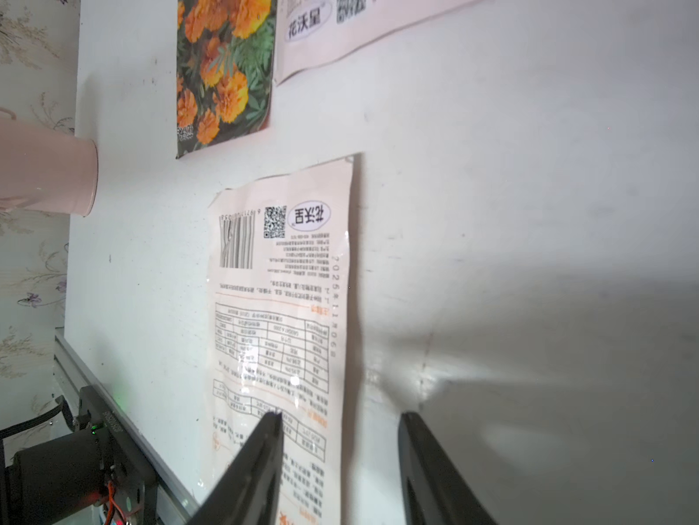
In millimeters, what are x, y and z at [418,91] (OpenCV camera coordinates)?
(25, -58, 108)

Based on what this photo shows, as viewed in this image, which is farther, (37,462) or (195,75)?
(37,462)

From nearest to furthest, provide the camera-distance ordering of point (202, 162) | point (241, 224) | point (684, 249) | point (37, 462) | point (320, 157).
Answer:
point (684, 249) → point (320, 157) → point (241, 224) → point (202, 162) → point (37, 462)

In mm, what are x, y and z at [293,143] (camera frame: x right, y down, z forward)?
(-28, -55, 146)

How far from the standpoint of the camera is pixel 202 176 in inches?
7.77

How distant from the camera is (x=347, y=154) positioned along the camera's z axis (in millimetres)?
126

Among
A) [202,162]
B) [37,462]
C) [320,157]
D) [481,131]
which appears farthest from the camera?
[37,462]

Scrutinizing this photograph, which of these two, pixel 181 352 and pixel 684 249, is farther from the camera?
pixel 181 352

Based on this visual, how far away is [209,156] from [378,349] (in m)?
0.162

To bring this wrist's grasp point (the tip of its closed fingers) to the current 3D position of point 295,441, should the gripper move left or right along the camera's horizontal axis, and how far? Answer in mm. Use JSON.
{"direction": "left", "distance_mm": 23}

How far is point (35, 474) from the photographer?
22.7 centimetres

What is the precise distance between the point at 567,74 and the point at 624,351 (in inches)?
2.77

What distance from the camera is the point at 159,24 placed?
245mm

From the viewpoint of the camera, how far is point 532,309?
89 mm

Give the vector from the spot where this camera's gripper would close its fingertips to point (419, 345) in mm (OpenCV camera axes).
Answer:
(29, -22, 13)

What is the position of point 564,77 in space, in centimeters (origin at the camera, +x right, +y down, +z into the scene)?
(5.9, -4.8, 8.4)

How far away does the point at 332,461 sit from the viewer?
0.430ft

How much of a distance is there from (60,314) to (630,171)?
68.2cm

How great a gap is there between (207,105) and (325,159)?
0.118 m

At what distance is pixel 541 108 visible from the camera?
8.7 centimetres

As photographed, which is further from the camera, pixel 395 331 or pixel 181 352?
pixel 181 352

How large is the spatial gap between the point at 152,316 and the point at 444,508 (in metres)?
0.260

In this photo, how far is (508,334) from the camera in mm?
93

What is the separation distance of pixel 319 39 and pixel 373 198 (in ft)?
0.262

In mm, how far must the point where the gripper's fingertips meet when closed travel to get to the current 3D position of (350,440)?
37

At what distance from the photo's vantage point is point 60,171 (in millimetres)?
311

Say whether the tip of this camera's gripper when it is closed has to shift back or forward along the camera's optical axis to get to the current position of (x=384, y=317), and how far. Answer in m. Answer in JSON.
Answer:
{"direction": "forward", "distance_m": 0.021}
